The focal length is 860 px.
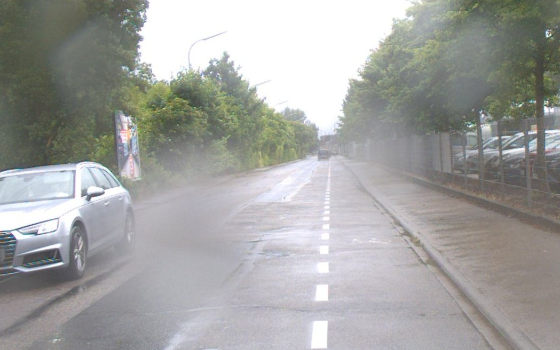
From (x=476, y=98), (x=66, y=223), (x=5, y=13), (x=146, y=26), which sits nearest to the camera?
(x=66, y=223)

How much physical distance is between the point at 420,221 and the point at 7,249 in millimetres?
8033

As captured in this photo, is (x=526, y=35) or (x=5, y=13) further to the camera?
(x=5, y=13)

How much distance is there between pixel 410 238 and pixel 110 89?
2337 cm

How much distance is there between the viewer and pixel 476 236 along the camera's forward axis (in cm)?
1321

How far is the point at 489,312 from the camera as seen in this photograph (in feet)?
25.1

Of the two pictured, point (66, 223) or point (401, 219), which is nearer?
point (66, 223)

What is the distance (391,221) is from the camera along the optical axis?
56.2 ft

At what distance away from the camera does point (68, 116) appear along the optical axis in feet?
115

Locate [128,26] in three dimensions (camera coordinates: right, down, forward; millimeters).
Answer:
(-6546, -6147, 37899)

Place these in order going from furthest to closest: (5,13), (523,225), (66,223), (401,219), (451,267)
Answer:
(5,13)
(401,219)
(523,225)
(66,223)
(451,267)

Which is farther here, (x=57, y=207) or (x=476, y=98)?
(x=476, y=98)

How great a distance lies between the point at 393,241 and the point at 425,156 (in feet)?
65.6

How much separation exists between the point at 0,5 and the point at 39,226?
2396cm

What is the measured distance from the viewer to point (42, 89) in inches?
1354

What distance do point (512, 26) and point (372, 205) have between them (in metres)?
8.16

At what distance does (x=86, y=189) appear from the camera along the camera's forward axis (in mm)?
13433

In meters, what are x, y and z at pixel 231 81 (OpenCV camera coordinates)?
(-3.95, -7.31, 71.26)

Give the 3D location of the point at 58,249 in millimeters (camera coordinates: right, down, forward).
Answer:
(-2778, 896, 11198)

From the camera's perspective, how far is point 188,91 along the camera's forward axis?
5403 centimetres

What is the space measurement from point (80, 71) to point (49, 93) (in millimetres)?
1534

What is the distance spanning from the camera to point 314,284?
961 centimetres

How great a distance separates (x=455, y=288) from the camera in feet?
29.2
